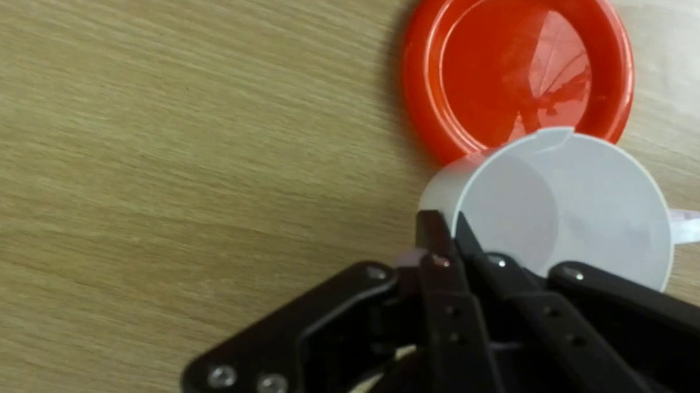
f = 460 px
Between the mug near (x=614, y=203) and the plate near (x=487, y=78), the one lying at greater depth is the plate.
The distance from the camera to point (x=469, y=373) comes out to 8cm.
In this image, the depth of point (x=256, y=119) is roughly 24cm.
From where the picture was taken, point (x=56, y=341) is about 23cm away.
As the crow flies, the plate near (x=487, y=78) to the mug near (x=614, y=203) is 10cm.
The distance between the lens and point (x=322, y=294) is 11cm.
The estimated depth of point (x=559, y=117) from the camera is 26cm.
